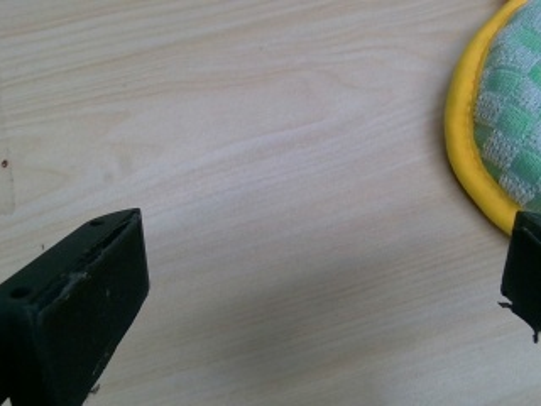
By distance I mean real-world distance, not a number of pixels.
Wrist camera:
* **point [342, 22]–point [332, 80] distance:** 33 millimetres
* **point [63, 83]–point [289, 339] distance:** 150 millimetres
* **point [440, 144]–point [125, 166] distance:** 134 millimetres
* **point [63, 83] range from camera:** 171 millimetres
